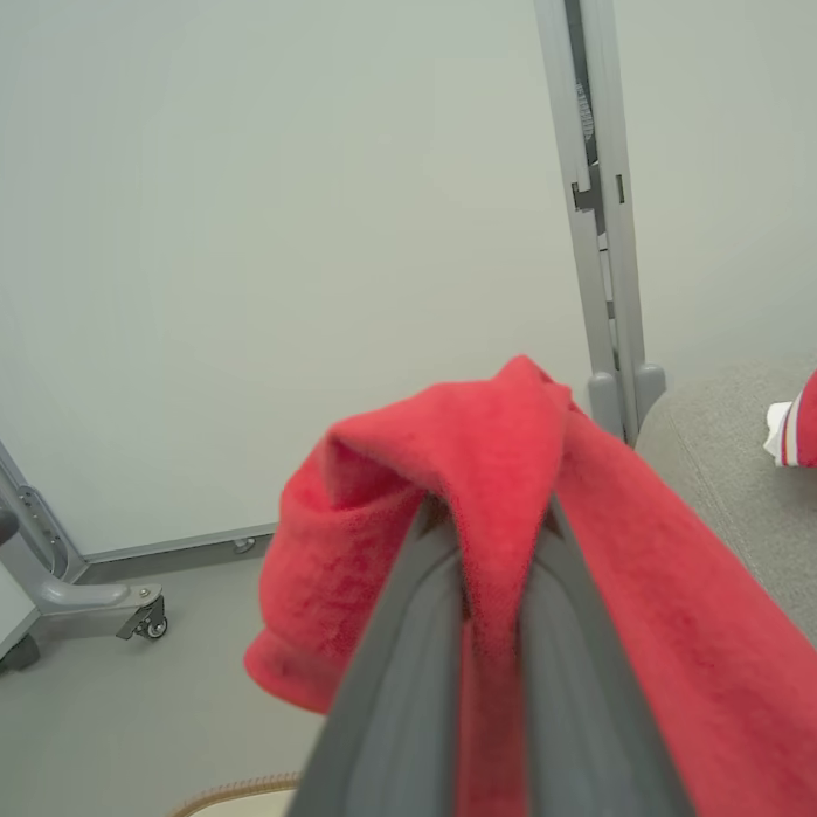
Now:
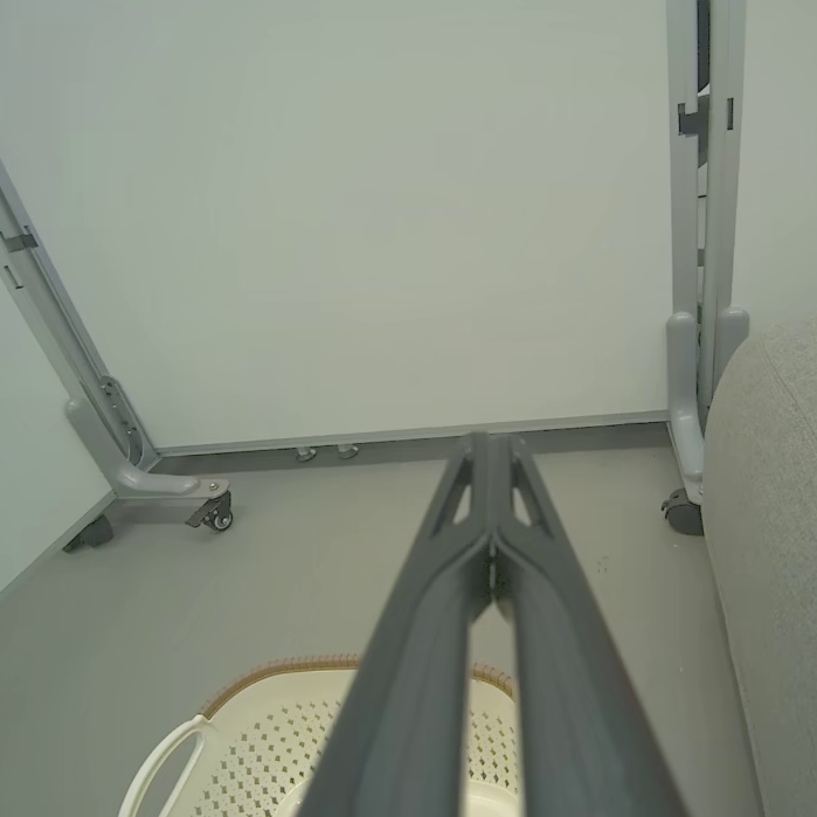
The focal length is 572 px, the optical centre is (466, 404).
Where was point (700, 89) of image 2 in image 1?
[590, 164]
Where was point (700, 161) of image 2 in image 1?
[599, 231]
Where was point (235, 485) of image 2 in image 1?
[168, 588]
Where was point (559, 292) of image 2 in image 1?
[482, 363]
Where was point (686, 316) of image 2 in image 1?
[605, 375]
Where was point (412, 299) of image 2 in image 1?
[338, 381]
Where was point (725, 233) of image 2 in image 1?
[630, 295]
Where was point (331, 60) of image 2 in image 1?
[236, 160]
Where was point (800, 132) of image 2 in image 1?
[686, 200]
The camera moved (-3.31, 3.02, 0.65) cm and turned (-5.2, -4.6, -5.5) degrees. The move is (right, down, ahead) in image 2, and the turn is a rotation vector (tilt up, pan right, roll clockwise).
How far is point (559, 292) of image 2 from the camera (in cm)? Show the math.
Same point in image 1: (482, 363)
Lens distortion: small
Corrected for the turn = (482, 363) rotated by (5.2, 4.6, 5.5) degrees = (535, 314)
Shift in x = 535 - 559 = -24 px
Pixels from centre = 535 - 466 = 69 px
Depth = (focal length * move right - pixels from centre * move ahead) / shift = (572 * (-3.31) - 69 * 0.65) / (-24) = (-1893.32 - 44.85) / (-24) = -1938.17 / (-24) = 80.8 cm
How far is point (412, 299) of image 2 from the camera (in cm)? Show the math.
Same point in image 1: (338, 381)
Lens distortion: small
Corrected for the turn = (338, 381) rotated by (5.2, 4.6, 5.5) degrees = (390, 319)
Shift in x = 390 - 412 = -22 px
Pixels from centre = 390 - 466 = -76 px
Depth = (focal length * move right - pixels from centre * move ahead) / shift = (572 * (-3.31) - (-76) * 0.65) / (-22) = (-1893.32 - (-49.4)) / (-22) = -1843.92 / (-22) = 83.8 cm
